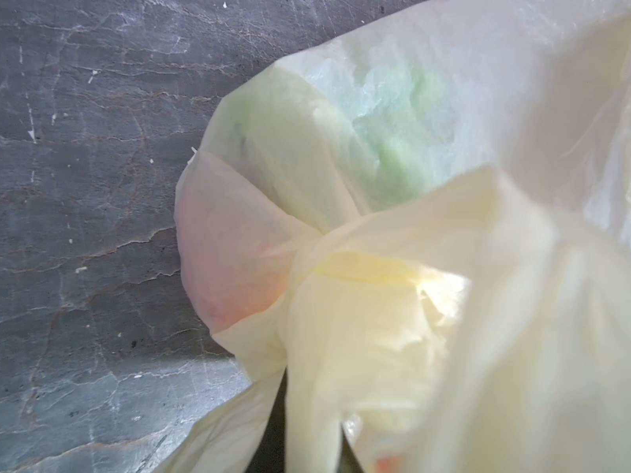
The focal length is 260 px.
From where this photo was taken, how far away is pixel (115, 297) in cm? 13.7cm
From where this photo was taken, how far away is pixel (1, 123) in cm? 12.2cm
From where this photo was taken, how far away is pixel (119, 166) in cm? 14.4cm
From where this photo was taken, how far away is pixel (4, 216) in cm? 12.0cm
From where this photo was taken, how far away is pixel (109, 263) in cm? 13.7cm
